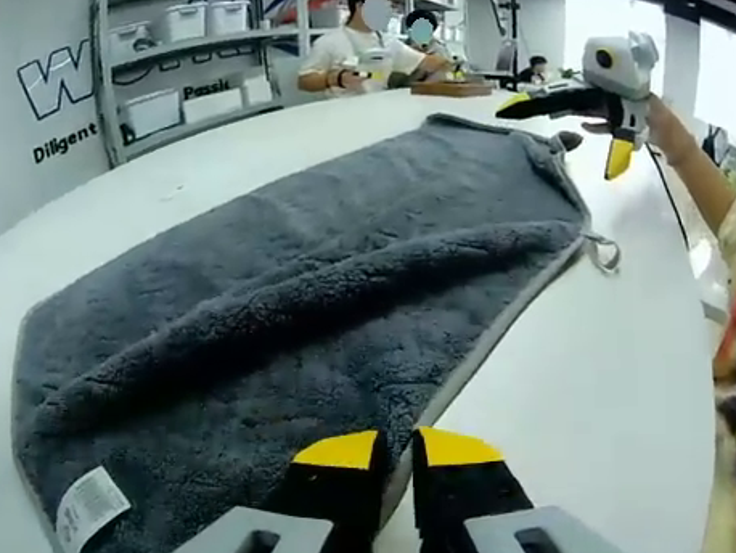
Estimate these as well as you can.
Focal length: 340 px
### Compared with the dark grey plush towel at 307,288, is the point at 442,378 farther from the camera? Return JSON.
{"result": false}

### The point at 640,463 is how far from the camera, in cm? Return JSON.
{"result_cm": 9.1}

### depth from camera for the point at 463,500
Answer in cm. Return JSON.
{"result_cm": 6.7}

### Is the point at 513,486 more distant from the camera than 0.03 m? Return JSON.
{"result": true}

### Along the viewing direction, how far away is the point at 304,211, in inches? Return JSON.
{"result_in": 11.8}

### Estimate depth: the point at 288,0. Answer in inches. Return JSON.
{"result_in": 93.0}

